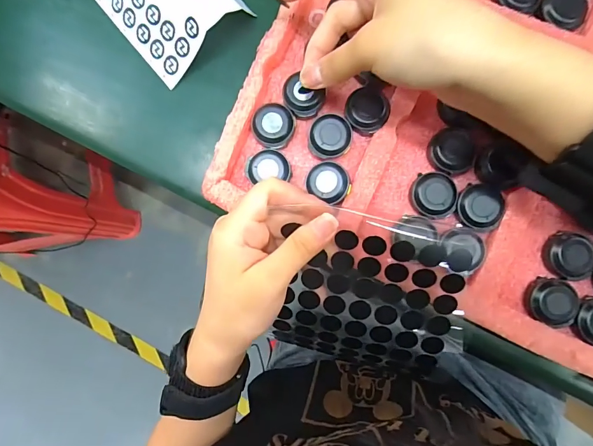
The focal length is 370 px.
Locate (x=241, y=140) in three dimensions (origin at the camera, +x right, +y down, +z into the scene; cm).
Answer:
(-3.9, -5.8, 25.8)

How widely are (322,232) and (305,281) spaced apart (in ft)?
0.126

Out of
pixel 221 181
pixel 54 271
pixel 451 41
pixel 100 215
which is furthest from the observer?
pixel 54 271

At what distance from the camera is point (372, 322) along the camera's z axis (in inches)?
9.02

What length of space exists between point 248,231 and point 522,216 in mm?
177

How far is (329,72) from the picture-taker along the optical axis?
21.0 centimetres

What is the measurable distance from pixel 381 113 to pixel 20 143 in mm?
1157

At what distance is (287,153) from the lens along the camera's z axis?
0.855 feet

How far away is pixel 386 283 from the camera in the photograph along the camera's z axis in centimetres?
21.9

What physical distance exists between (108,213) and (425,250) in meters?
0.933

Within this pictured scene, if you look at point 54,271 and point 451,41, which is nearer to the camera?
point 451,41

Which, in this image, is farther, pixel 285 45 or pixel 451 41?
pixel 285 45

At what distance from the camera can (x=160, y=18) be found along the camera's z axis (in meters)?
0.272

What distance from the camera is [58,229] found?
32.60 inches

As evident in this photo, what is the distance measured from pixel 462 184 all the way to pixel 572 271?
8.5 centimetres

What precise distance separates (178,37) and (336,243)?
19.1cm

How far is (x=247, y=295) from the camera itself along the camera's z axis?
7.83 inches

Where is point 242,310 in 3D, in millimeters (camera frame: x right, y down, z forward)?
(-30, 48, 202)

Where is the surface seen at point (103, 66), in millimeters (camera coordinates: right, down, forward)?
(-154, -125, 295)

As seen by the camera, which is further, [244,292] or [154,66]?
[154,66]

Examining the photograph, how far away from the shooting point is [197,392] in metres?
0.233

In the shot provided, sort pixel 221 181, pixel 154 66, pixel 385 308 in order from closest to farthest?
1. pixel 385 308
2. pixel 221 181
3. pixel 154 66

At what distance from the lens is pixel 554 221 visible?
24.5cm
